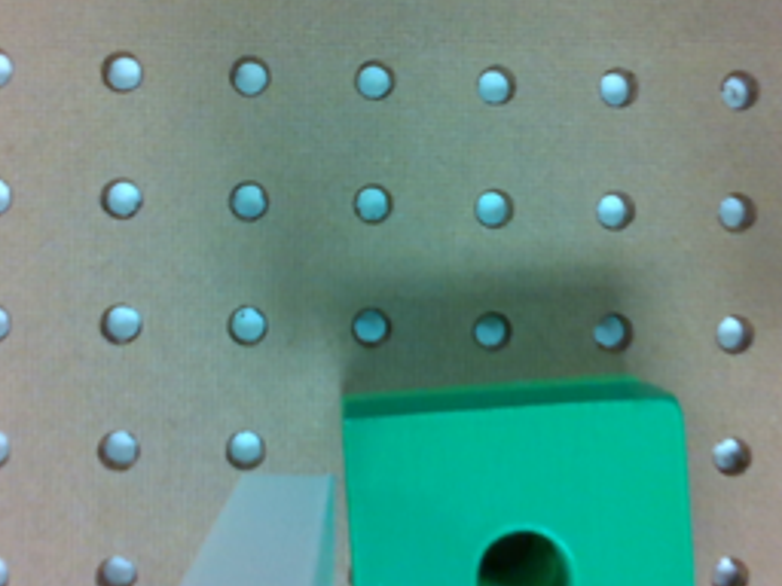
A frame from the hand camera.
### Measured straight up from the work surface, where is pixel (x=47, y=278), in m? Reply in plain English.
Its height is 0.000 m.

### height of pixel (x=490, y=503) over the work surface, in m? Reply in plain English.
Its height is 0.031 m.

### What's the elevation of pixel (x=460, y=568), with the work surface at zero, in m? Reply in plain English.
It's 0.031 m up.

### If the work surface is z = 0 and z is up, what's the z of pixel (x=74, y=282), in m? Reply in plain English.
It's 0.000 m up.

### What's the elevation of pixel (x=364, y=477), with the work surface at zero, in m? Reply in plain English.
It's 0.031 m up.

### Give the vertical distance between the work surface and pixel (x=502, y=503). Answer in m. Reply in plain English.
It's 0.031 m up.

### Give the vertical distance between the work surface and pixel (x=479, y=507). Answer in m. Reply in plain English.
It's 0.031 m up.

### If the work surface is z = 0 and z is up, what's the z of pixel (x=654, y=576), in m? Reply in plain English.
Its height is 0.031 m.

